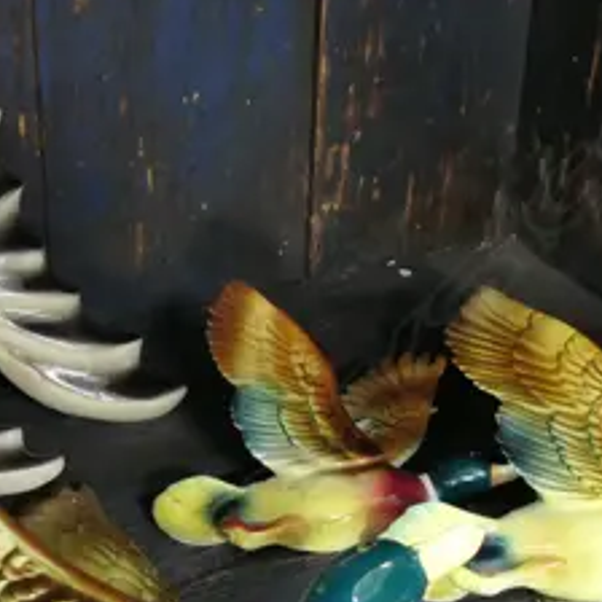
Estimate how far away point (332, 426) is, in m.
0.64
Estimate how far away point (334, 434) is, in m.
0.64
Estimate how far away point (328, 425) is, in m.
0.64
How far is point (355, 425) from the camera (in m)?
0.64
